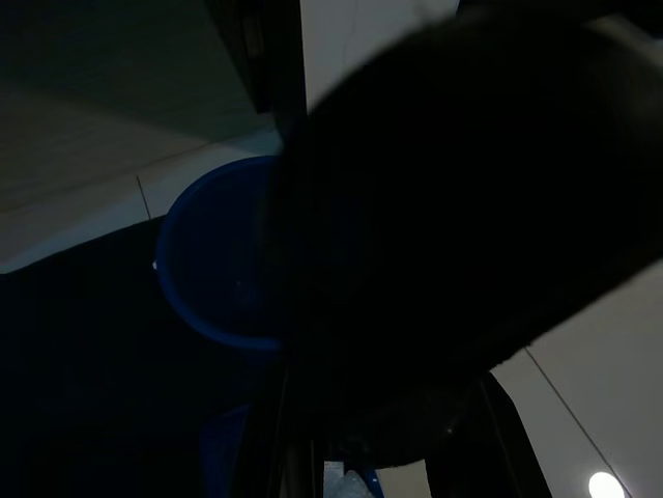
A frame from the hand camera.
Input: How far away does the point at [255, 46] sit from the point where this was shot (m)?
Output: 0.830
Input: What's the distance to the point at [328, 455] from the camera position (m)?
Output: 0.076
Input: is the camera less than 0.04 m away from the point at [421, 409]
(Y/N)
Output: N
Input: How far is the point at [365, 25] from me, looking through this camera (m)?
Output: 0.734
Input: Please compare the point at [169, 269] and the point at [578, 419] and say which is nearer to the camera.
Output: point at [169, 269]
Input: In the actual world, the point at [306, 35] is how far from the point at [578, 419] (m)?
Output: 0.785
